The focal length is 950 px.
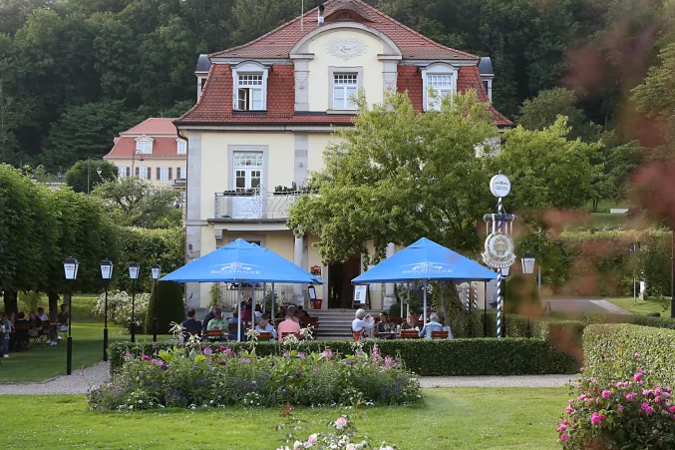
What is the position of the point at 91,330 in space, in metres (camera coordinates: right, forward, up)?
(-10.21, 39.38, -4.39)

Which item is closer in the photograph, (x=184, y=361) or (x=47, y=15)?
(x=184, y=361)

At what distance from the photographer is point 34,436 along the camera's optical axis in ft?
38.1

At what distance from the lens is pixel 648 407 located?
8.96 metres

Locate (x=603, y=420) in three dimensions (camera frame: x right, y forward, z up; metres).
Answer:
(2.54, 8.96, -1.87)

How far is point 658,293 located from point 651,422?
7.87 m

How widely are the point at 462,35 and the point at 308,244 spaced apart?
31493 millimetres

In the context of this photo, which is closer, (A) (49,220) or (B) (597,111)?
(B) (597,111)

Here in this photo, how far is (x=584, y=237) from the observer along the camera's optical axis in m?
1.18

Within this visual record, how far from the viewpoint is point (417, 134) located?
2515 centimetres

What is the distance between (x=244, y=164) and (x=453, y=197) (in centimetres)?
1123

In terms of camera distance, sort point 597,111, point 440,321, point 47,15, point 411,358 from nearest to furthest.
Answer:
point 597,111 < point 411,358 < point 440,321 < point 47,15

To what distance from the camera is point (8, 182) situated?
27612 millimetres

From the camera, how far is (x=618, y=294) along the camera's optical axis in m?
1.57

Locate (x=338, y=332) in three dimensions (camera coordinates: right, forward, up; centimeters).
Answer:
(3, 2986, -340)

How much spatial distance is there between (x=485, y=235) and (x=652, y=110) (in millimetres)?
24311

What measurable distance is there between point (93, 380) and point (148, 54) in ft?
160

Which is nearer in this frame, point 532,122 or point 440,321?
point 532,122

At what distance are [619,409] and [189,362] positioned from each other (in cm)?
794

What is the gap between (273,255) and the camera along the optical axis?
20.6 meters

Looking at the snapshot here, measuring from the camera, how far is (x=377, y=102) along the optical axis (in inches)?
1294

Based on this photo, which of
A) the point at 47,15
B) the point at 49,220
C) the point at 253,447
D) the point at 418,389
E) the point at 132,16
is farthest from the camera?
the point at 47,15

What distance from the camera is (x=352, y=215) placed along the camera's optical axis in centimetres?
2443
